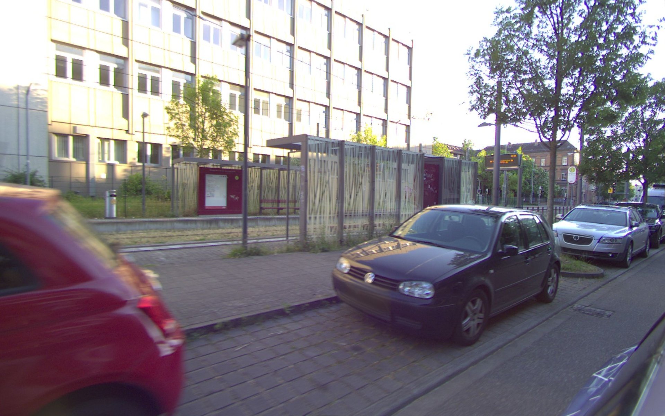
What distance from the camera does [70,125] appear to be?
21.1 meters

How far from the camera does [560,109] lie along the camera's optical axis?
25.4ft

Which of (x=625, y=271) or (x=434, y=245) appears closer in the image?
(x=434, y=245)

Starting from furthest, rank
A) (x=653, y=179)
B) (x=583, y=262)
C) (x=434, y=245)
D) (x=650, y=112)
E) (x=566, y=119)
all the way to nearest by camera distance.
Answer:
(x=650, y=112) > (x=653, y=179) > (x=566, y=119) > (x=583, y=262) > (x=434, y=245)

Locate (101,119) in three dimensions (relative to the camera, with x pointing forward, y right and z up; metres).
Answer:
(22.01, -14.50, 5.18)

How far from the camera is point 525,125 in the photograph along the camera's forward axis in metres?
7.87

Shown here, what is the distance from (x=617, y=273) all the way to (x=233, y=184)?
51.9 feet

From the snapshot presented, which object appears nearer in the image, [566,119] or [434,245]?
[434,245]

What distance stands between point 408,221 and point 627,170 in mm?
18740

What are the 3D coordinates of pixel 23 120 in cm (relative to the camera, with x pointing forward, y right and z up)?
(1757, -1558, 411)

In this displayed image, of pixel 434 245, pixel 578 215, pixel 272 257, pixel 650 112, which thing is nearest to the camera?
pixel 434 245

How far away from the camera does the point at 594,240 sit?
328 inches

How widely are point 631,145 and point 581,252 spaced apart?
39.5 ft

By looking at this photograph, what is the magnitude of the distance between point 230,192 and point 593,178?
18.4m

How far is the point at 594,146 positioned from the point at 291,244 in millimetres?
16426

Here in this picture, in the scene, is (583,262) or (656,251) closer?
(583,262)

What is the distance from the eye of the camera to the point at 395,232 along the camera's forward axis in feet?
16.6

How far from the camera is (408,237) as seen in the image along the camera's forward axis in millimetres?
4590

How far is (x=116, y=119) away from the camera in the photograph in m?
22.6

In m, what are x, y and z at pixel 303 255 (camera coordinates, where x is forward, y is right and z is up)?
(7.34, -0.53, -1.05)

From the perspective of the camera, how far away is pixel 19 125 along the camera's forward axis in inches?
685

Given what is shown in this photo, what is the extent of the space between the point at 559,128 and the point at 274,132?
25.2 metres

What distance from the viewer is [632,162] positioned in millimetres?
14935
